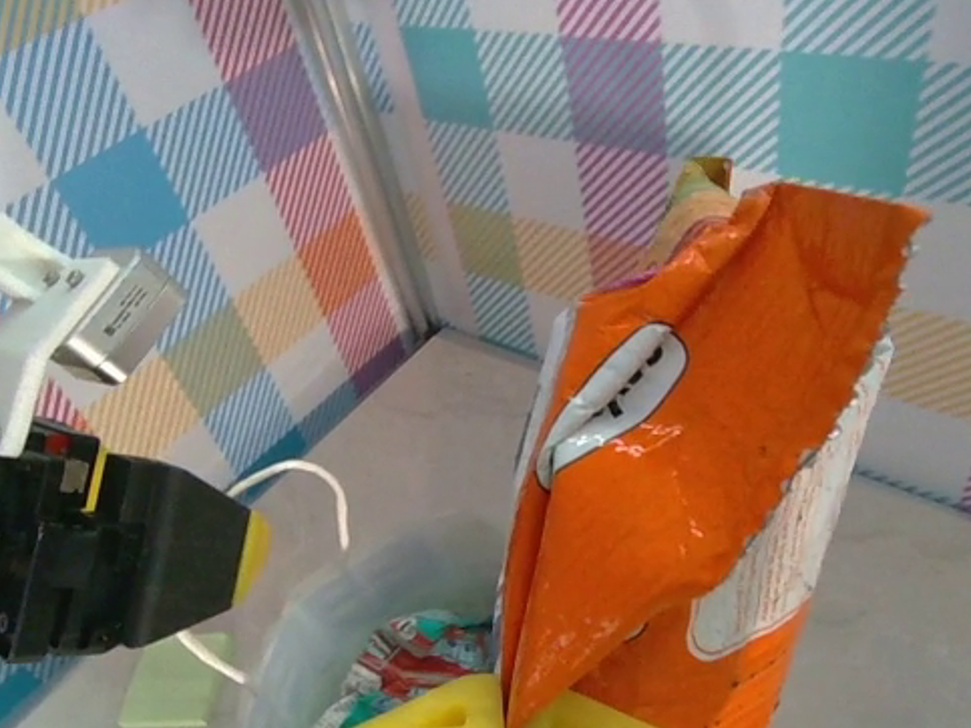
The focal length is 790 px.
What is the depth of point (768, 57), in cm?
52.0
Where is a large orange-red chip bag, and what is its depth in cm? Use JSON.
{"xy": [702, 377], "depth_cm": 7.9}
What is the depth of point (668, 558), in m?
0.073
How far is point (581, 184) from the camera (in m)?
0.690
